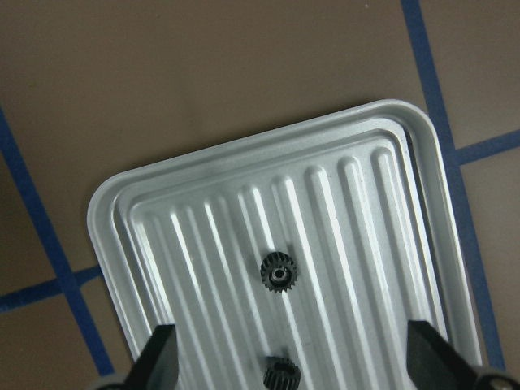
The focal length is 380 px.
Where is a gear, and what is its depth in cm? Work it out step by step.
Location: (279, 272)
Opposite edges: (278, 252), (278, 291)
Span in the image = 291 - 252 = 39 px
Real span: about 2.2 cm
Depth = focal length * real span / span in the image = 380 * 2.2 / 39 = 21.4 cm
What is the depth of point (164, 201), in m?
0.22
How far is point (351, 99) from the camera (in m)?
0.22
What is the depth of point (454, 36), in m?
0.21
